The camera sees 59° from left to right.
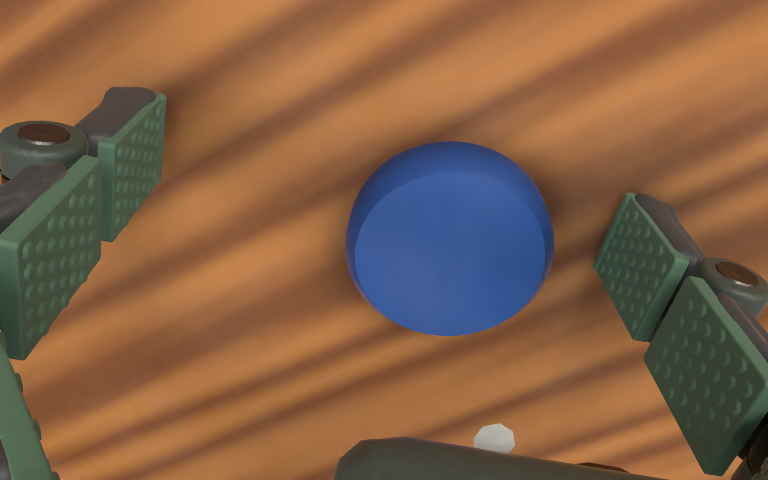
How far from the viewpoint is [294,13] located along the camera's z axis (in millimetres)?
163

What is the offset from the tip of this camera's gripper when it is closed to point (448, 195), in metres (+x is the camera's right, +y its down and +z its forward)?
(0.013, -0.001, -0.004)

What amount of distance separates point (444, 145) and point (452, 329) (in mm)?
52

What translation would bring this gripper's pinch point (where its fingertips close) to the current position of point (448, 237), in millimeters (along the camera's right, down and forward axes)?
(14, 10, 1)

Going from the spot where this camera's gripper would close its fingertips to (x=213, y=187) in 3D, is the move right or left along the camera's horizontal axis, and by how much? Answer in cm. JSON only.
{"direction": "left", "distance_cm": 5.0}

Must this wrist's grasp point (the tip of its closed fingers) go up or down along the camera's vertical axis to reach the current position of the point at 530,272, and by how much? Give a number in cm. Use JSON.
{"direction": "down", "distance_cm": 1.9}

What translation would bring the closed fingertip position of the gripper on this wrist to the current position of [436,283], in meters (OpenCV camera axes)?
(0.011, 0.022, 0.008)

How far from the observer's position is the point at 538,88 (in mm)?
169

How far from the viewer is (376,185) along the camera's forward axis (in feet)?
0.567

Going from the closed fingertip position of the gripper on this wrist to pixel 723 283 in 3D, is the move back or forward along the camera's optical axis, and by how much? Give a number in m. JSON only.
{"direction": "back", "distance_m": 0.029}

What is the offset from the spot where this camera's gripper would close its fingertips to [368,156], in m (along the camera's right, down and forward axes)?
(-0.007, -0.012, 0.008)

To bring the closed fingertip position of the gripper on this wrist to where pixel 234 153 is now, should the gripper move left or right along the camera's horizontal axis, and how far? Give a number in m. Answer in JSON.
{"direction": "left", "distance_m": 0.043}

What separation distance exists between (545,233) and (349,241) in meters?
0.051

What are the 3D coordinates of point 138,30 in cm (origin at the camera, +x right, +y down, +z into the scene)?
(-6.1, -5.2, 16.7)

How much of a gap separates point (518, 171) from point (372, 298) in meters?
0.052

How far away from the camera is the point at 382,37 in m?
0.165

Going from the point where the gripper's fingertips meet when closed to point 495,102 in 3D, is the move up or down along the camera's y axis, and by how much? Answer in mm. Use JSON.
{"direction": "up", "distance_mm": 25}

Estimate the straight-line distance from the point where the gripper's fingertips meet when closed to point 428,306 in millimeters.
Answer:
32

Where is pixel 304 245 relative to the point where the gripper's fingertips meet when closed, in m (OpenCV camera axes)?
(-0.026, 0.012, 0.023)

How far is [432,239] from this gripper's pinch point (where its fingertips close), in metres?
0.014
